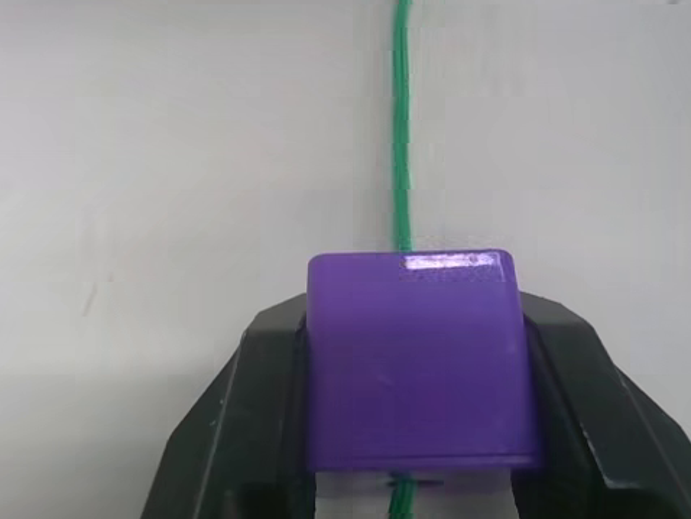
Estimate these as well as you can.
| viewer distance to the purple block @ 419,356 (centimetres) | 7.2 |
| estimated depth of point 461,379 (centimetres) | 7.1 |
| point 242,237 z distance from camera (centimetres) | 11.3 |
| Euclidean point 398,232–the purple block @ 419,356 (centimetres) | 4.2 |
